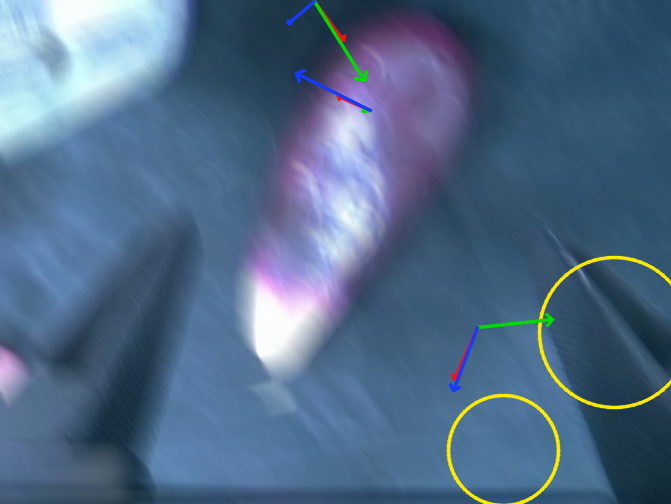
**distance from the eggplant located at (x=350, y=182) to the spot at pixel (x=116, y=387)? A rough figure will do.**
around 8 cm

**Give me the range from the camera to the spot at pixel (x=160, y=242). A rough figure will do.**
around 11 cm

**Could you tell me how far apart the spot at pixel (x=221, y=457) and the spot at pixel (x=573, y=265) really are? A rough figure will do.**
around 28 cm

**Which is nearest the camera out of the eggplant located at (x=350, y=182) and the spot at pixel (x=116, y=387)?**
the spot at pixel (x=116, y=387)

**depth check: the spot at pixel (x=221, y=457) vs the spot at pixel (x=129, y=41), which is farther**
the spot at pixel (x=221, y=457)

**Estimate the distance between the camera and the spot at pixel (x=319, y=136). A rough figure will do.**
around 12 cm

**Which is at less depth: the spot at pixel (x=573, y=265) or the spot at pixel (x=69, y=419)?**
the spot at pixel (x=69, y=419)

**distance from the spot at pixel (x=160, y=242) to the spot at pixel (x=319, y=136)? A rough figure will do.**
around 5 cm

